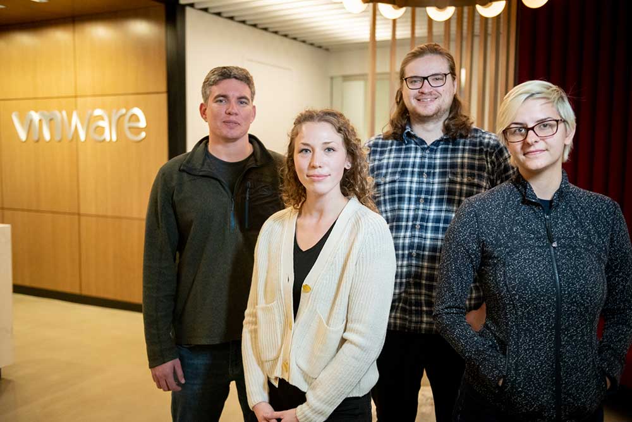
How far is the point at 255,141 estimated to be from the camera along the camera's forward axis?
2137 millimetres

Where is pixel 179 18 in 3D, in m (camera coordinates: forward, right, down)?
(5.27, -1.33, -1.89)

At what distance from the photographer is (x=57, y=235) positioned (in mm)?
6117

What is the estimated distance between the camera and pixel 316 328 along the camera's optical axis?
1.58m

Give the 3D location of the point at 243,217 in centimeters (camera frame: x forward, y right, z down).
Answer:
(201, -27, 2)

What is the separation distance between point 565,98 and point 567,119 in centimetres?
6

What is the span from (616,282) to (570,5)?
3.33 meters

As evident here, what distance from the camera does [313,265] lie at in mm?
1611

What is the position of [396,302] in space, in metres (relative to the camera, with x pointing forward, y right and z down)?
(2.04, 0.31, 0.34)

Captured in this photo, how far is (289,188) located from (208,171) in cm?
35

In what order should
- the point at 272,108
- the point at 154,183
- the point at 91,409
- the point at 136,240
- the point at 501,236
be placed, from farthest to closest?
the point at 272,108 → the point at 136,240 → the point at 91,409 → the point at 154,183 → the point at 501,236

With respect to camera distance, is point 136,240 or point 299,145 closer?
point 299,145

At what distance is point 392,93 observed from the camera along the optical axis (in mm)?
4926

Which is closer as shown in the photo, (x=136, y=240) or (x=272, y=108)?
(x=136, y=240)

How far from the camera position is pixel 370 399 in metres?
1.69

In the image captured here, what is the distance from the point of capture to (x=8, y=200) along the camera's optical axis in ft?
21.1

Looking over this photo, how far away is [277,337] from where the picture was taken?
1.63 meters

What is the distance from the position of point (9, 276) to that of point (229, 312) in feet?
8.78

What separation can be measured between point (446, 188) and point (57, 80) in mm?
5312

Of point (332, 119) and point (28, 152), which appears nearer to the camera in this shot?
point (332, 119)

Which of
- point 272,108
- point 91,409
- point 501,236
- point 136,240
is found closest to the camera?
point 501,236

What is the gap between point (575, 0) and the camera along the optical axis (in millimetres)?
4105

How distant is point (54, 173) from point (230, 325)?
493 centimetres
